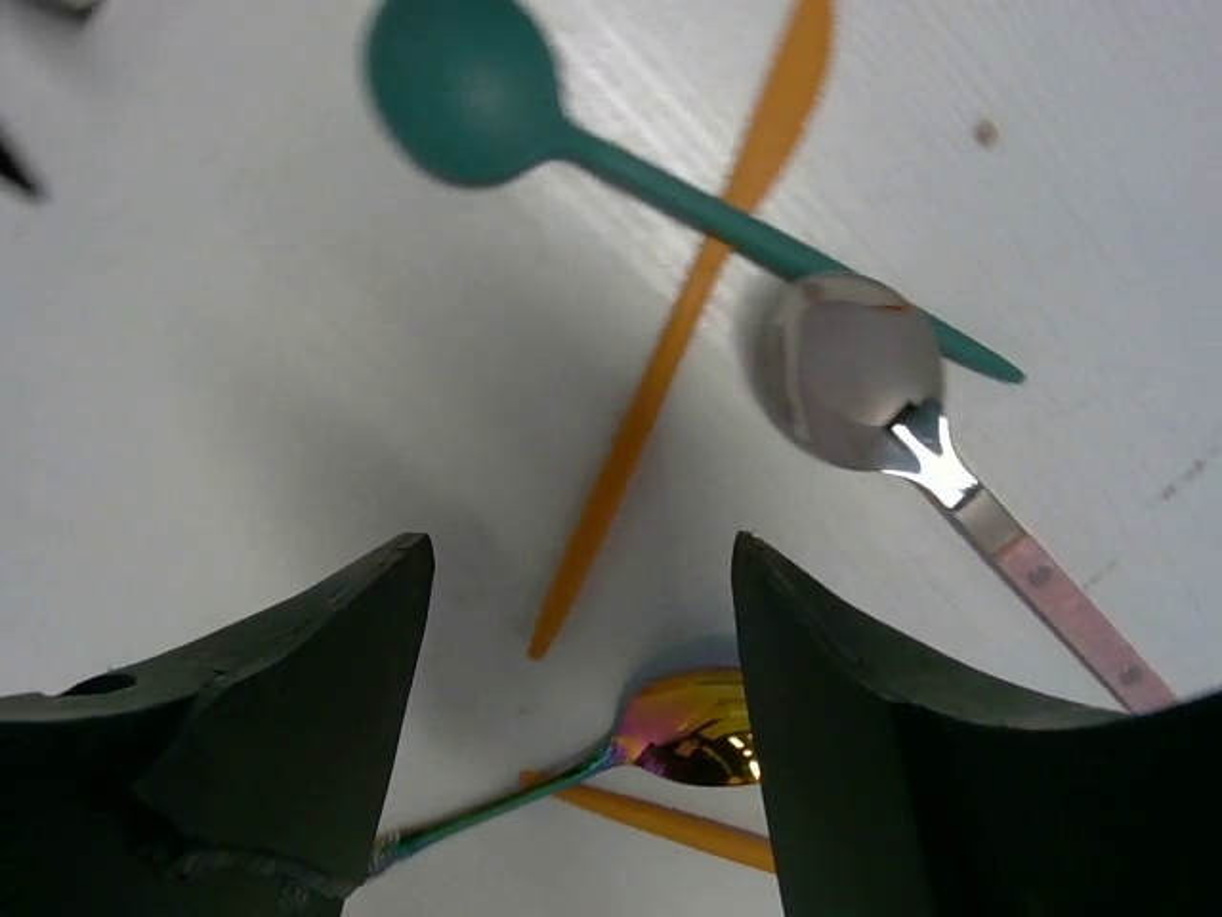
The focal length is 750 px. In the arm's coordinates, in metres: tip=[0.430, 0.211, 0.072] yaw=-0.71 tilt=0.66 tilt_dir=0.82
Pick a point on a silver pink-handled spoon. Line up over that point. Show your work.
Silver pink-handled spoon: pixel (846, 362)
Going straight down, the gripper lands at: (582, 484)
Offset right in the image ≈ 0.064 m
Offset up in the image ≈ 0.035 m
Image right, in the arm's axes = (cos(yaw), sin(yaw)) = (cos(-0.71), sin(-0.71)) = (0.758, -0.652)
Image up, in the arm's axes = (-sin(yaw), cos(yaw)) = (0.652, 0.758)
Move = offset right × image right + offset up × image up = 0.064 × (0.758, -0.652) + 0.035 × (0.652, 0.758) = (0.071, -0.015) m
New position = tip + move = (0.430, 0.211) + (0.071, -0.015) = (0.501, 0.196) m
Length of the move = √(0.071² + (-0.015)²) = 0.073 m
Already lined up (within 0.02 m)? 0.073 ≥ 0.02, so no
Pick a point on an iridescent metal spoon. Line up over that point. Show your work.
Iridescent metal spoon: pixel (684, 730)
Going straight down, the gripper lands at: (582, 484)
Offset right in the image ≈ 0.028 m
Offset up in the image ≈ -0.064 m
Image right, in the arm's axes = (cos(yaw), sin(yaw)) = (cos(-0.71), sin(-0.71)) = (0.758, -0.652)
Image up, in the arm's axes = (-sin(yaw), cos(yaw)) = (0.652, 0.758)
Move = offset right × image right + offset up × image up = 0.028 × (0.758, -0.652) + (-0.064) × (0.652, 0.758) = (-0.021, -0.067) m
New position = tip + move = (0.430, 0.211) + (-0.021, -0.067) = (0.409, 0.144) m
Length of the move = √((-0.021)² + (-0.067)²) = 0.070 m
Already lined up (within 0.02 m)? 0.070 ≥ 0.02, so no
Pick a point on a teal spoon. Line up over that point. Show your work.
Teal spoon: pixel (464, 86)
Going straight down, the gripper lands at: (582, 484)
Offset right in the image ≈ -0.025 m
Offset up in the image ≈ 0.096 m
Image right, in the arm's axes = (cos(yaw), sin(yaw)) = (cos(-0.71), sin(-0.71)) = (0.758, -0.652)
Image up, in the arm's axes = (-sin(yaw), cos(yaw)) = (0.652, 0.758)
Move = offset right × image right + offset up × image up = -0.025 × (0.758, -0.652) + 0.096 × (0.652, 0.758) = (0.044, 0.089) m
New position = tip + move = (0.430, 0.211) + (0.044, 0.089) = (0.474, 0.300) m
Length of the move = √(0.044² + 0.089²) = 0.099 m
Already lined up (within 0.02 m)? 0.099 ≥ 0.02, so no
